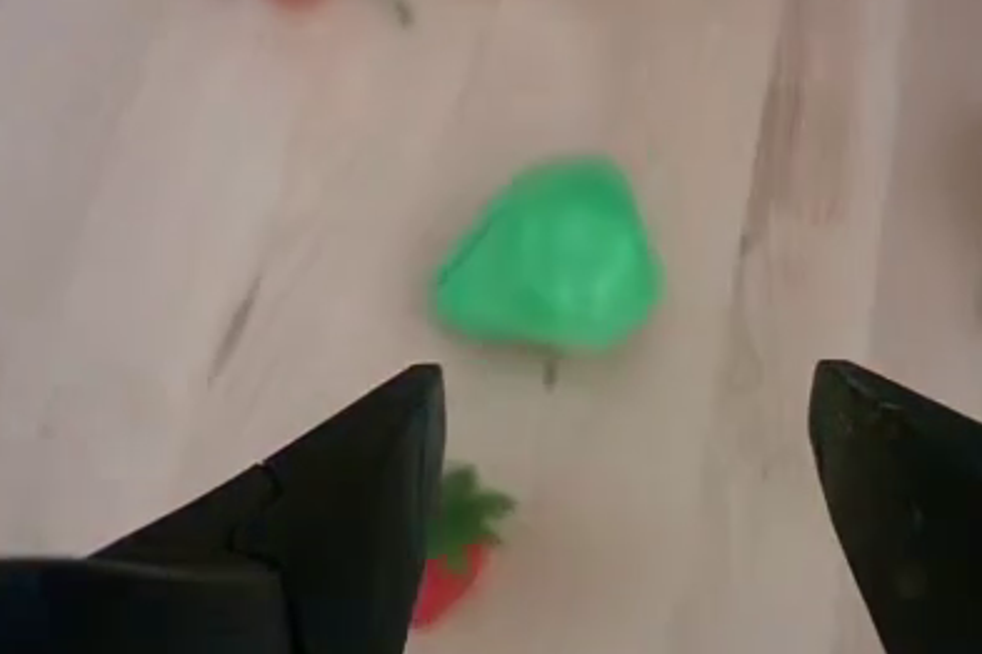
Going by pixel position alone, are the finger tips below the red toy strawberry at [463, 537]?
No.

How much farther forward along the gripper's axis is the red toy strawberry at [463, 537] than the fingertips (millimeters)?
80 mm more.

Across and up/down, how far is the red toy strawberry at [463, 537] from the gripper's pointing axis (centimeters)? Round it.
The gripper should go 3 cm to the left and 9 cm down.

